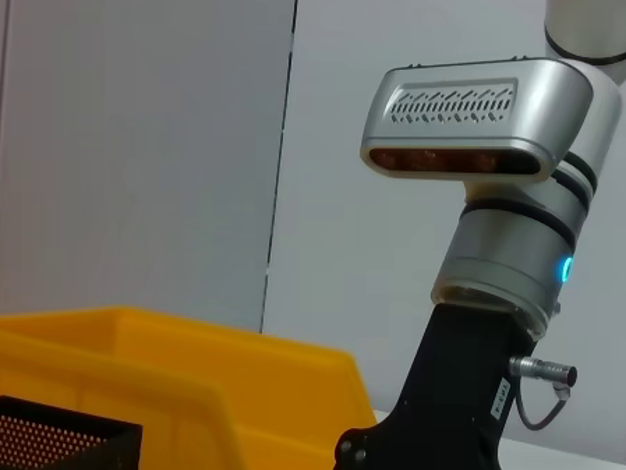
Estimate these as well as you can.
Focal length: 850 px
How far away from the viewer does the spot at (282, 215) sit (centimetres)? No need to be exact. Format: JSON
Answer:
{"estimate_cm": 95}
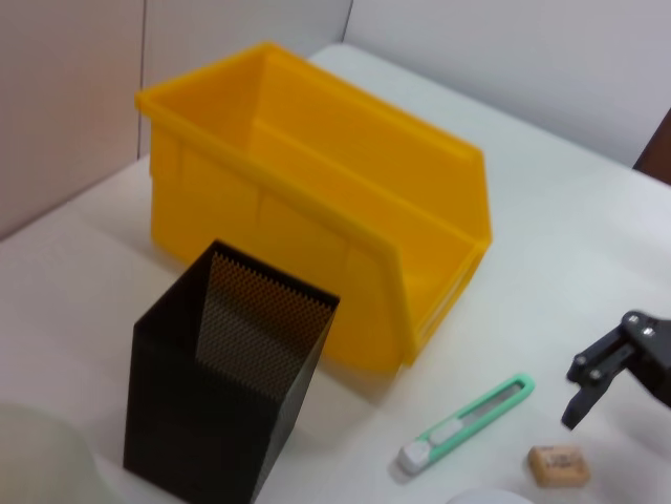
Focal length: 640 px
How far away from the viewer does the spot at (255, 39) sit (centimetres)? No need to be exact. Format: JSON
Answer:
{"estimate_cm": 63}
